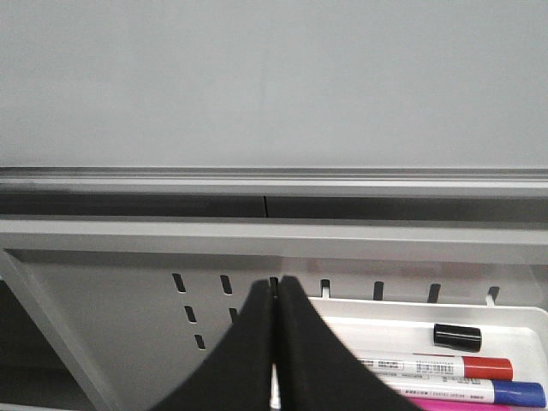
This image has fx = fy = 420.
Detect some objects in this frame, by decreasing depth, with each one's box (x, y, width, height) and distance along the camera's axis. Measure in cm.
black marker cap: [433, 324, 48, 28]; 31.3 cm
white plastic tray: [311, 298, 237, 92]; 31.3 cm
red whiteboard marker: [354, 350, 159, 30]; 29.6 cm

